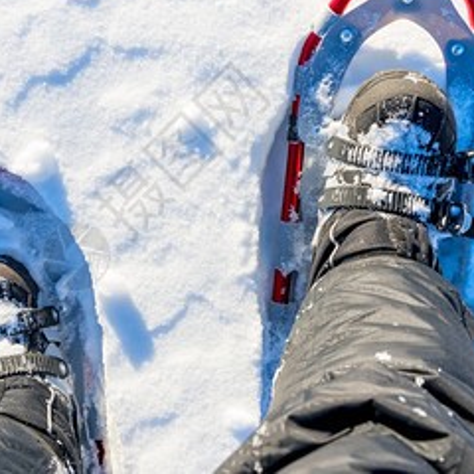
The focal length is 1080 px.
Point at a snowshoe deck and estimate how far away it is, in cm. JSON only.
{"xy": [324, 89], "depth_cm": 112.7}
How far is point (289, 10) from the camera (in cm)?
112.8
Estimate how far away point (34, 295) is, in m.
1.15
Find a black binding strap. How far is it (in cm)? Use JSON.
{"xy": [413, 210], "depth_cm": 106.5}
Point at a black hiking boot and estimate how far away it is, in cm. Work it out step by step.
Pixel: (395, 174)
Edges: (374, 253), (421, 76)
Span in pixels = sqrt((421 - 374)^2 + (253 - 76)^2) = 183 px
Real span ≈ 18.3 cm
Depth = focal length * real span / span in pixels = 1080 * 18.3 / 183 = 108.0 cm
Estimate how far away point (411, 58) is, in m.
1.13
